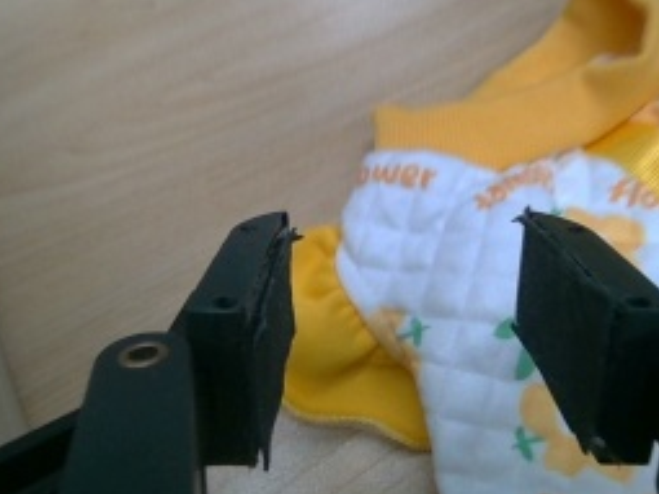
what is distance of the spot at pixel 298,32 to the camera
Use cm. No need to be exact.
Maybe 21 cm.

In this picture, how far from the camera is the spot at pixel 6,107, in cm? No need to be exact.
Maybe 21 cm.

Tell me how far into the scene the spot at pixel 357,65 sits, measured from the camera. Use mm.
Looks like 205 mm.

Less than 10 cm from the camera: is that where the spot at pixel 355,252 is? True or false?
false

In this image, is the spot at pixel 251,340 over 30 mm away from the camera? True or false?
true

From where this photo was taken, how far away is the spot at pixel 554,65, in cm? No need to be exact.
Maybe 18 cm.

